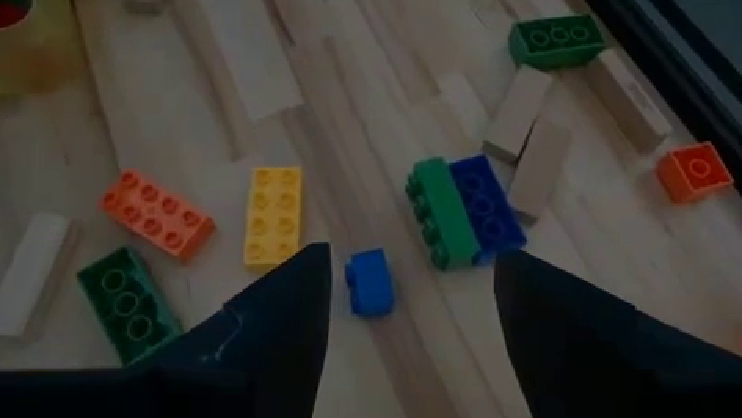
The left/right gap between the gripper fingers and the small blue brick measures 0.4 inches to the left.
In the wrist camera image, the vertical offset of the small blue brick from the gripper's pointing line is 3.9 inches down.
